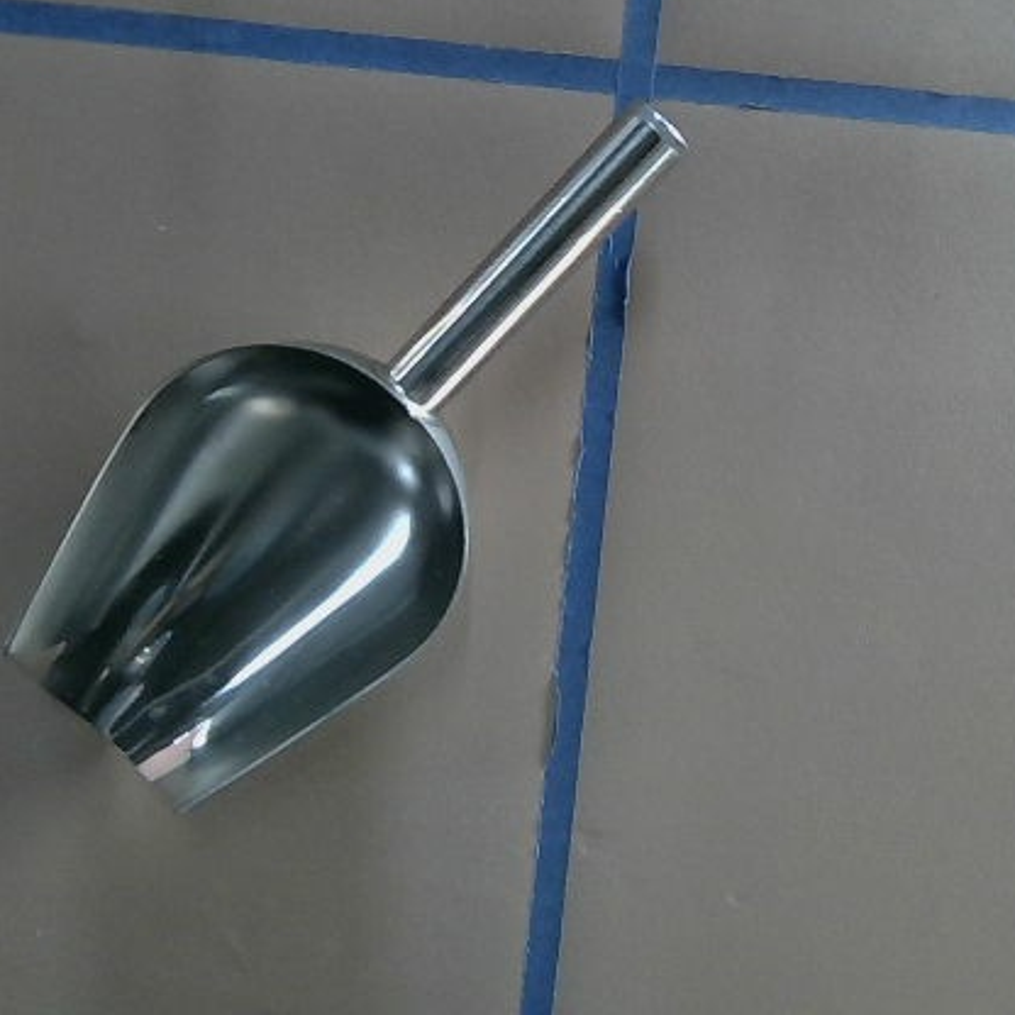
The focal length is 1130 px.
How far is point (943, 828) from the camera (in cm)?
34.8
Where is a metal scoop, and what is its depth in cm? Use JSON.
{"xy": [264, 550], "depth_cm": 30.7}
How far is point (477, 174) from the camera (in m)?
0.331
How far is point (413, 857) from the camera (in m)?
0.347
